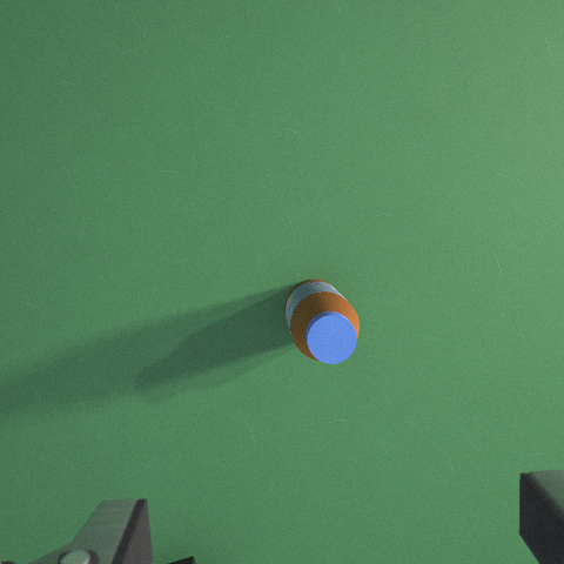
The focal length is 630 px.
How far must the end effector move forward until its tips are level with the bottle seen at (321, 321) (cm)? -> about 24.4 cm
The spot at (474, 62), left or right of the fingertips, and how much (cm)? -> 14.2 cm to the right
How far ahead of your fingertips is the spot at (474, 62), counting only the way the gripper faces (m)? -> about 0.371 m
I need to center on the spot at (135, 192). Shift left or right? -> left
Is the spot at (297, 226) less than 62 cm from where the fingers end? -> yes
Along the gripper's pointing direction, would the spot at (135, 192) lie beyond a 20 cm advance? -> yes
